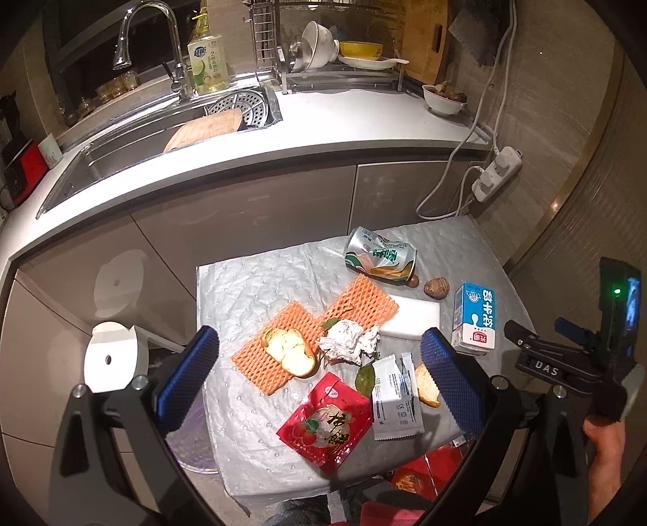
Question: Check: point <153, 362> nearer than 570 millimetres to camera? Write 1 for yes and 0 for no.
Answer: 0

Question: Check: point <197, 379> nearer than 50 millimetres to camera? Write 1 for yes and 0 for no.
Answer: 0

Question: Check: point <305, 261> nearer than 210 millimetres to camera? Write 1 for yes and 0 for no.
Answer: 0

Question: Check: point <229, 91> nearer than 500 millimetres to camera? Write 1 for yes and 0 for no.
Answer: 0

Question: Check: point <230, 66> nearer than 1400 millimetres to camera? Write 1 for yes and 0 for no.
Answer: 1

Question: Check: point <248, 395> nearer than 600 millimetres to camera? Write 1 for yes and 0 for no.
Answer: 1

